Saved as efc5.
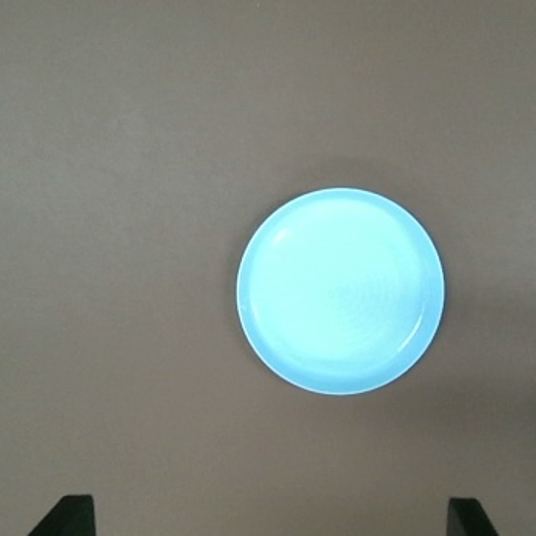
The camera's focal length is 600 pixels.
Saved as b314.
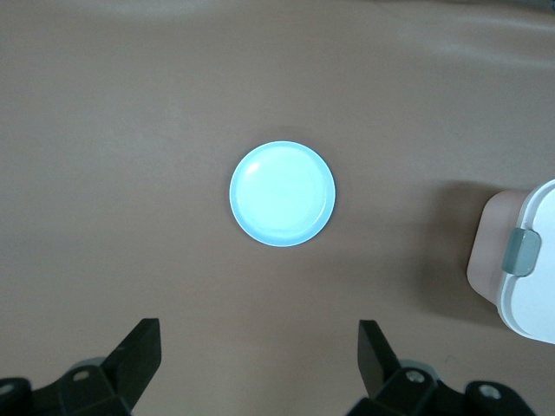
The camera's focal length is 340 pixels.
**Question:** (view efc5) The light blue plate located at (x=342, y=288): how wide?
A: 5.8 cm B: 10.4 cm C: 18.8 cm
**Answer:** C: 18.8 cm

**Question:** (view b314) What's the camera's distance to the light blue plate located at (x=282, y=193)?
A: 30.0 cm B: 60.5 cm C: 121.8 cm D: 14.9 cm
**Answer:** B: 60.5 cm

